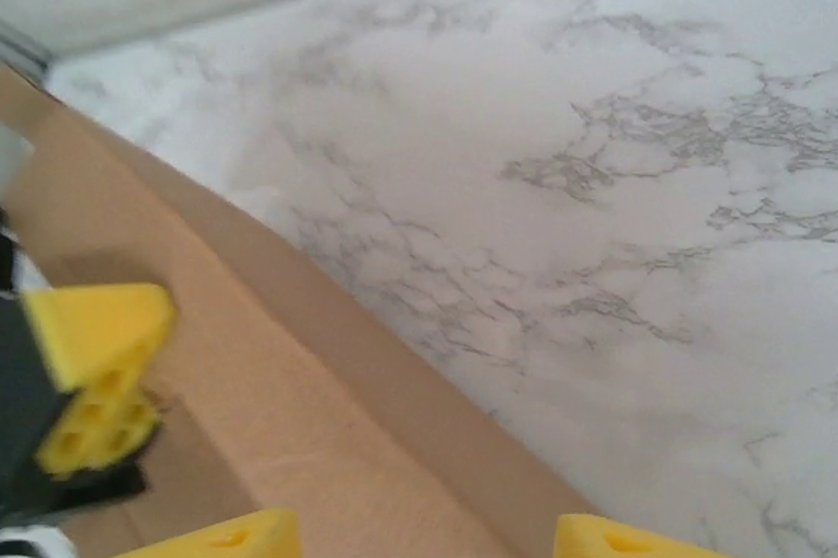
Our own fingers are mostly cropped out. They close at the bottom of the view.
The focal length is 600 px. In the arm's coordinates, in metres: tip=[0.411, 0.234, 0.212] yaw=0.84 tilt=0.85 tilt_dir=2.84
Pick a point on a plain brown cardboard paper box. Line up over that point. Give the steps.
Plain brown cardboard paper box: at (301, 407)
Going straight down, the gripper lands at: (621, 522)
Gap right in the image ≈ -0.054 m
Gap up in the image ≈ 0.030 m
Image right, in the arm's axes = (cos(yaw), sin(yaw)) = (cos(0.84), sin(0.84)) = (0.667, 0.745)
Image up, in the arm's axes = (-sin(yaw), cos(yaw)) = (-0.745, 0.667)
Move = gap right × image right + gap up × image up = -0.054 × (0.667, 0.745) + 0.030 × (-0.745, 0.667) = (-0.058, -0.020) m
Target = tip + move = (0.411, 0.234) + (-0.058, -0.020) = (0.353, 0.214) m
Length of the move = √((-0.058)² + (-0.020)²) = 0.061 m
Lined up before the move (within 0.02 m)? 0.061 ≥ 0.02, so no
